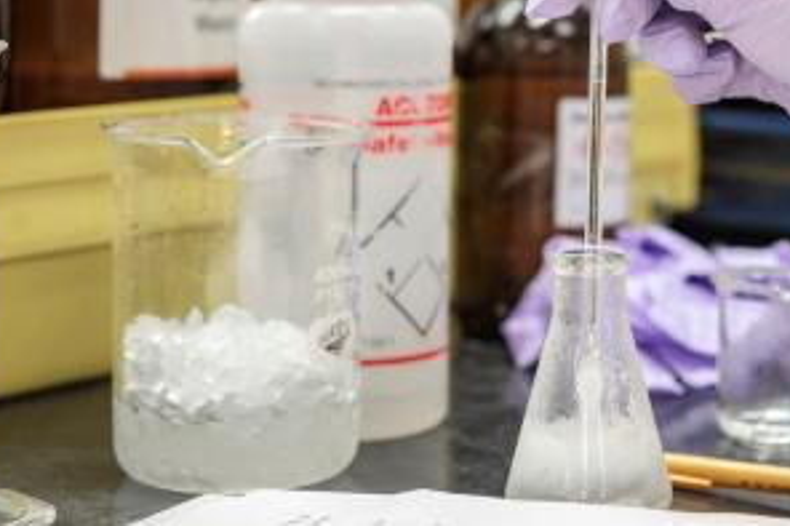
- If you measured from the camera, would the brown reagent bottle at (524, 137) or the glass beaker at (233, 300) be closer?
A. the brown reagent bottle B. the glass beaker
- B
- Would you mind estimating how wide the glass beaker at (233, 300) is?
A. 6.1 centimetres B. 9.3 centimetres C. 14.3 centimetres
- B
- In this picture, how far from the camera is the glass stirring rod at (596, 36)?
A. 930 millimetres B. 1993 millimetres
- A
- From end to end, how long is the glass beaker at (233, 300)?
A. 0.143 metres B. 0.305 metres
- A
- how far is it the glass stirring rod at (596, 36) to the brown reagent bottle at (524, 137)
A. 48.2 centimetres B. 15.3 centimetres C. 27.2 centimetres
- C
